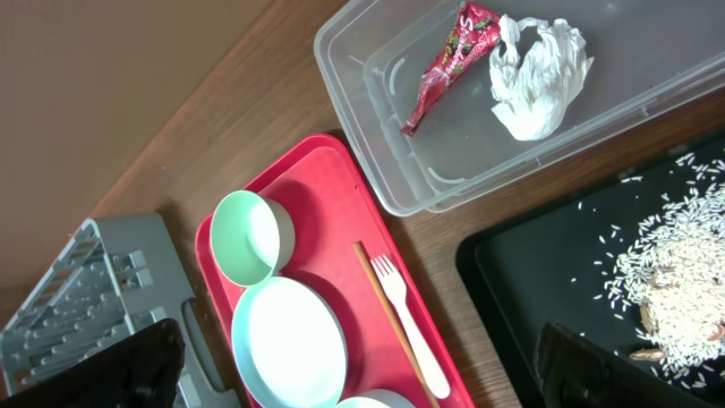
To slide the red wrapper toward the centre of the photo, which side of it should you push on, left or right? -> right
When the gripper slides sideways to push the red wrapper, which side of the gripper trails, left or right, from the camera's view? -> left
